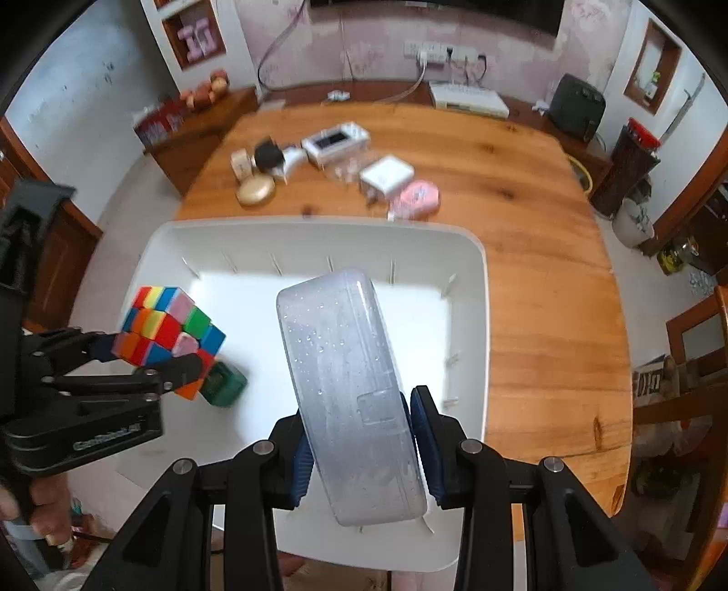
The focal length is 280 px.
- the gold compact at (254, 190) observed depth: 12 inches
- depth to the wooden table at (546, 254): 11 inches
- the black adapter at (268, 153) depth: 12 inches
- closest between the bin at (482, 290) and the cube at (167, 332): the cube
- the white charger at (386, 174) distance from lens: 12 inches
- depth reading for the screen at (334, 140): 13 inches
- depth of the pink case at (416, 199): 11 inches
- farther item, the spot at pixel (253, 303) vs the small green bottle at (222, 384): the spot at pixel (253, 303)
